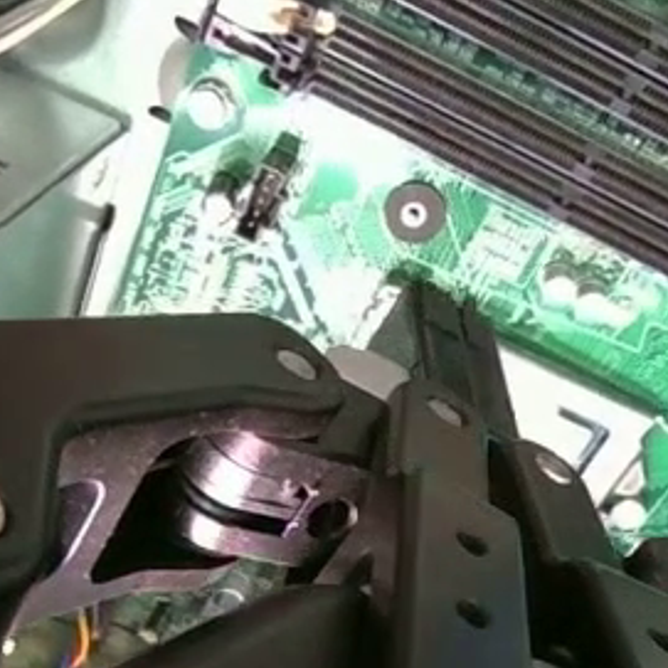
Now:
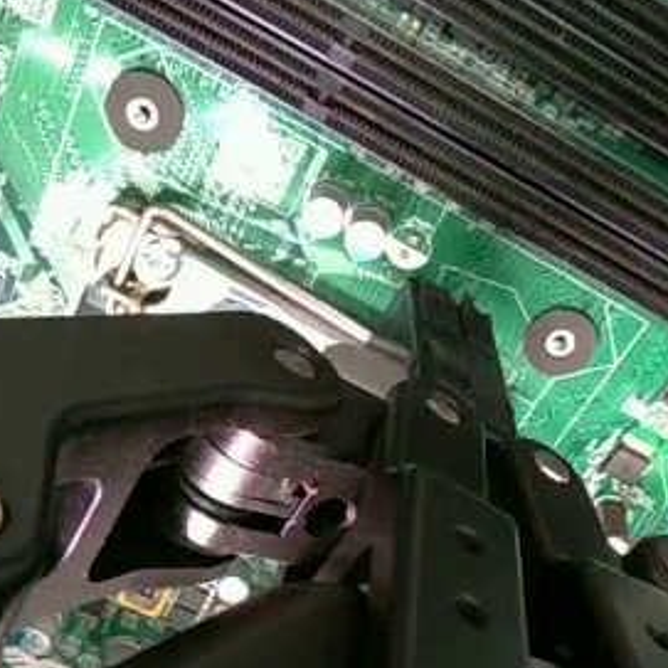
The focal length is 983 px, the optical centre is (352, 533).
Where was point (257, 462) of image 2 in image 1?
moved
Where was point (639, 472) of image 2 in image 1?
out of view
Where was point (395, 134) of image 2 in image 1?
[619, 226]
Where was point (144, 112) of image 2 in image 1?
[414, 213]
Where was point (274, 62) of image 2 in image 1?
[527, 177]
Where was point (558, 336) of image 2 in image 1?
out of view
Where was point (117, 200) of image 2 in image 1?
[385, 279]
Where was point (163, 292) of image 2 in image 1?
hidden
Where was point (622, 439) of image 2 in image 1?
out of view
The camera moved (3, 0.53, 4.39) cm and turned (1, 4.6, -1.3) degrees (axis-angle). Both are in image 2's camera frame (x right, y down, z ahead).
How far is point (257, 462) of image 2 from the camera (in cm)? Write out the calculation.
Match in image 1: it moved, so can't triangulate
Depth: about 11.8 cm
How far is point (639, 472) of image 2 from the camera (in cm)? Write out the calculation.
Match in image 1: out of view, so can't triangulate
Depth: about 17.4 cm
